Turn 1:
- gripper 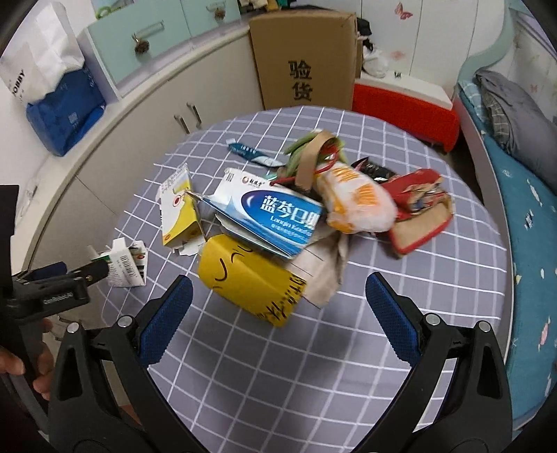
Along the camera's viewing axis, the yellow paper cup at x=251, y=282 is 16.1 centimetres out.
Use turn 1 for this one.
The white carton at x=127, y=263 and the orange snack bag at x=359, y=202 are 25.9 centimetres apart.
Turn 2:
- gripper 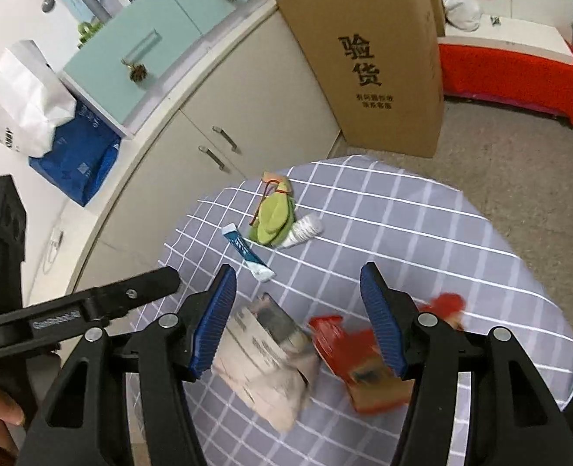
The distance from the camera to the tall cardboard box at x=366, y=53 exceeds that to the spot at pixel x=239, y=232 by 33.0 centimetres.
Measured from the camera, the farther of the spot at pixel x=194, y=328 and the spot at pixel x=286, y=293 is the spot at pixel x=286, y=293.
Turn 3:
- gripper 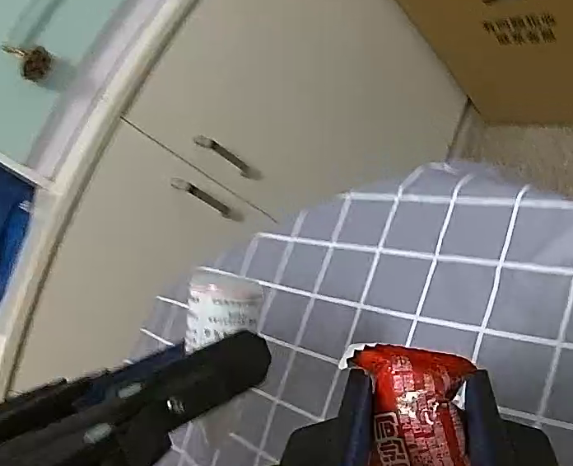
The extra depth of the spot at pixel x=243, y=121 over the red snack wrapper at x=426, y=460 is 66.7 centimetres.
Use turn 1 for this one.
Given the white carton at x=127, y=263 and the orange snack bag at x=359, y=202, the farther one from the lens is the white carton.
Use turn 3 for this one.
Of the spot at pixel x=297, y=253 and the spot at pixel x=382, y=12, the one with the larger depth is the spot at pixel x=382, y=12.
